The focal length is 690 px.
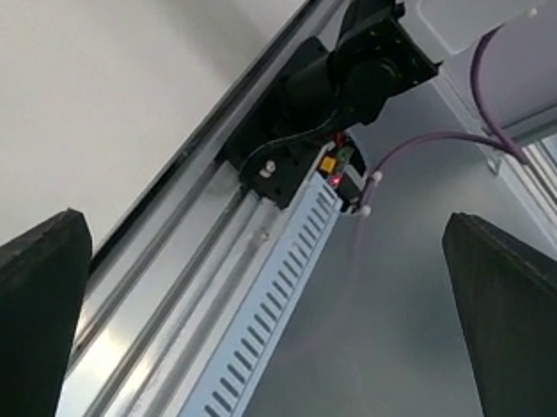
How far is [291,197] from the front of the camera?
547mm

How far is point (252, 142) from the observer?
54.3 centimetres

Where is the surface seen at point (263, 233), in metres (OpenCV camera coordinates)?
(-0.012, 0.018, 0.530)

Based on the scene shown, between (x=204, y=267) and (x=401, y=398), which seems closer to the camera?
(x=204, y=267)

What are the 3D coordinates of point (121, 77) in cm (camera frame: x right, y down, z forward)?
(-11.1, -9.3, 48.2)

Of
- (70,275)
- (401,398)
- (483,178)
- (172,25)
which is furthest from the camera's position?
(483,178)

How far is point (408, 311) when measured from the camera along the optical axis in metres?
0.63

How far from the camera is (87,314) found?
1.327 feet

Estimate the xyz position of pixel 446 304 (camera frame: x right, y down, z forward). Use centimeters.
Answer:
(16.1, 9.1, 67.7)

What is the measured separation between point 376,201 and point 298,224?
0.12 metres

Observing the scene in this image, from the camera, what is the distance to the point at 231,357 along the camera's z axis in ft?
1.53

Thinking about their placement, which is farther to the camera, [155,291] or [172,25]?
[172,25]

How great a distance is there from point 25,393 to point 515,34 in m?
0.80

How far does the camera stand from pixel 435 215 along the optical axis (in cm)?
72.2

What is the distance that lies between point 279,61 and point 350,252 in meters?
0.18

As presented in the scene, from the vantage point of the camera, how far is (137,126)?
0.48m

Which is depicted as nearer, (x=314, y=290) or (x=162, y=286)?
(x=162, y=286)

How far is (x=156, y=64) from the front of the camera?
51.1 cm

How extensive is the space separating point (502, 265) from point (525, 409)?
23 millimetres

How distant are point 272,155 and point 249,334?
0.460 feet

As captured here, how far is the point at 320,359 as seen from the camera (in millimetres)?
528

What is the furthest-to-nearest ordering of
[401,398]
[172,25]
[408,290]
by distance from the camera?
[408,290] > [401,398] > [172,25]

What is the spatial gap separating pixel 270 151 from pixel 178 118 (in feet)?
0.26
